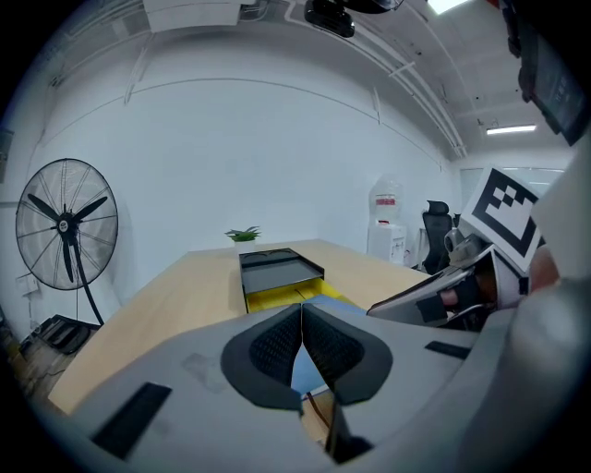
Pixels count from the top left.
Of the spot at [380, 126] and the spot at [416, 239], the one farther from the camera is the spot at [416, 239].
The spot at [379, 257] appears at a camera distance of one hundred twenty-six centimetres.
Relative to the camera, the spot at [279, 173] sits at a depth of ninety-five centimetres.
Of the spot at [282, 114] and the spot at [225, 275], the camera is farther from the spot at [282, 114].
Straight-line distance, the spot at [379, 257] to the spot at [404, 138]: one hundred seventy-eight centimetres.
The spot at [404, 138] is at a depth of one hundred forty-six centimetres.
